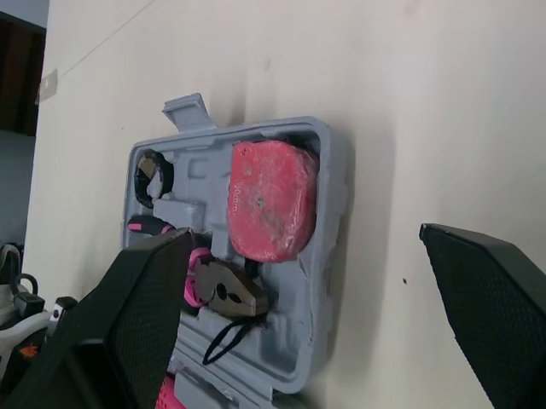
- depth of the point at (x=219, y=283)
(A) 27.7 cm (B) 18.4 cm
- (B)
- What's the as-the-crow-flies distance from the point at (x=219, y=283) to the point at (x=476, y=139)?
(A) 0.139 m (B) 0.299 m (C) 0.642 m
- (A)
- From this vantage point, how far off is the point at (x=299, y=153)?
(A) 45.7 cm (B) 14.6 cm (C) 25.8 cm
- (B)
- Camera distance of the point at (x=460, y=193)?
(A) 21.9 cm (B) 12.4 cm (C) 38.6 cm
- (B)
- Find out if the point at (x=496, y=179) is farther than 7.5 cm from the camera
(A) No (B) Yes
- (B)
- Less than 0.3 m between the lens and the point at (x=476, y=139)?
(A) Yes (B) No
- (A)
